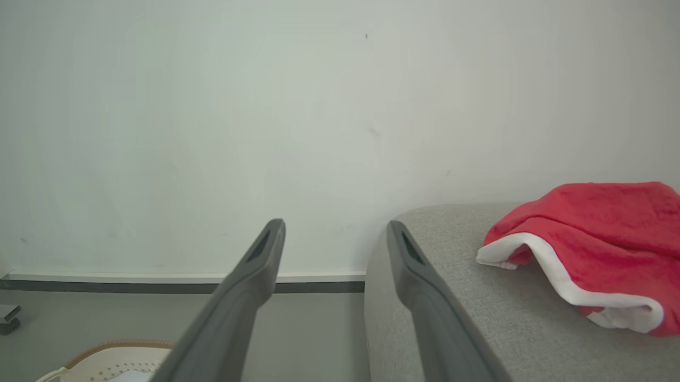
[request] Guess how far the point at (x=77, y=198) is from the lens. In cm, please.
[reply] Approximately 58 centimeters.
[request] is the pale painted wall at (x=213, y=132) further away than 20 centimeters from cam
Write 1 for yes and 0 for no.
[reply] 1
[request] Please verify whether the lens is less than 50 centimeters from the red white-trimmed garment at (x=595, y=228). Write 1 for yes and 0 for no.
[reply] 1
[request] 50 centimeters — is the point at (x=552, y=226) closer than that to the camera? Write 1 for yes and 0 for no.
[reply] 1
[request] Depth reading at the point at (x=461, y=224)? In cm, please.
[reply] Approximately 36 centimeters.
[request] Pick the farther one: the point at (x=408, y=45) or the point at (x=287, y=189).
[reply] The point at (x=287, y=189).
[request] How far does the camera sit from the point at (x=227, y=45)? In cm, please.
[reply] Approximately 44 centimeters.
